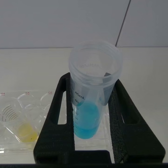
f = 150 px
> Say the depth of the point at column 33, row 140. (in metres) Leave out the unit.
0.245
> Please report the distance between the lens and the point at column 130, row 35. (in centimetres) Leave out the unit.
41.0
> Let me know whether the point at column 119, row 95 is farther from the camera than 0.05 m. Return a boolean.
true
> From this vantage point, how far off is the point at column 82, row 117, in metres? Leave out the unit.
0.124
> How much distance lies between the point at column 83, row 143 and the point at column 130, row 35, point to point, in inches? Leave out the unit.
11.9
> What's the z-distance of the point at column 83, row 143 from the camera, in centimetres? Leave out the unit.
27.2
